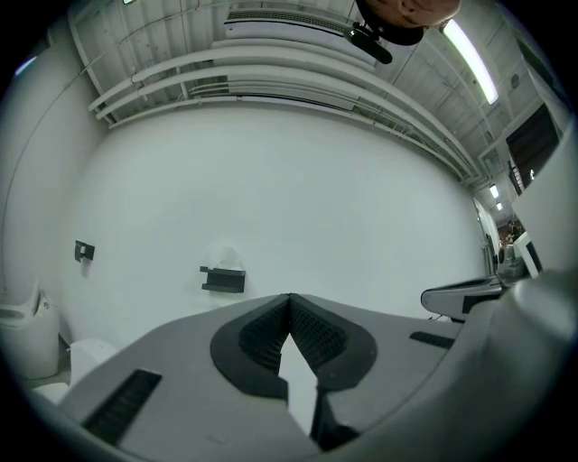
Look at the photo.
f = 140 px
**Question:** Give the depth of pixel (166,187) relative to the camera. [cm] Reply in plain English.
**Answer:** From the lens, pixel (166,187) is about 64 centimetres away.

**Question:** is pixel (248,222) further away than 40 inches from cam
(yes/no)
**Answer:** no

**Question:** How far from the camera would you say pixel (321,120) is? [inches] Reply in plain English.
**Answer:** Pixel (321,120) has a depth from the camera of 42 inches.

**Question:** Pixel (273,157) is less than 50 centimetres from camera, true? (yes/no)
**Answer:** no

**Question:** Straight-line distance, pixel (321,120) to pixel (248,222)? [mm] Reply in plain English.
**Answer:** The direct distance between pixel (321,120) and pixel (248,222) works out to 1197 millimetres.

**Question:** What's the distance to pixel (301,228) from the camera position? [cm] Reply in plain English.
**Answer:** In this image, the depth of pixel (301,228) is roughly 68 centimetres.

